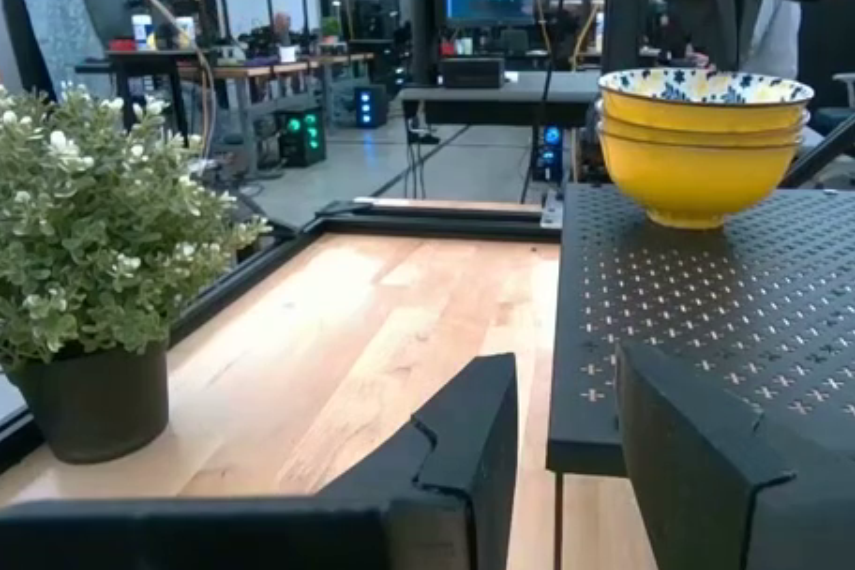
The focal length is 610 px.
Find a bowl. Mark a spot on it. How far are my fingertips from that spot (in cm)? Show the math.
Where the fingertips would meet: pixel (560, 361), depth ~ 11.0 cm
Bowl: pixel (758, 111), depth ~ 31.0 cm
Ahead = object depth - fingertip depth = 31.0 - 11.0 = 20.0 cm
Right of the fingertips ~ 12.0 cm
Down from the fingertips ~ -9.3 cm
Distance = sqrt(ahead**2 + right**2 + down**2) = sqrt(20.0**2 + 12.0**2 + (-9.3)**2) = 25.1 cm
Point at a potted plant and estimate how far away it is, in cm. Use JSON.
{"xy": [68, 239], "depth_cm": 29.0}
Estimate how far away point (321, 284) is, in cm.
65.3
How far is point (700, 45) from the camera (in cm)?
34.9
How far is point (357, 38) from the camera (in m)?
4.32
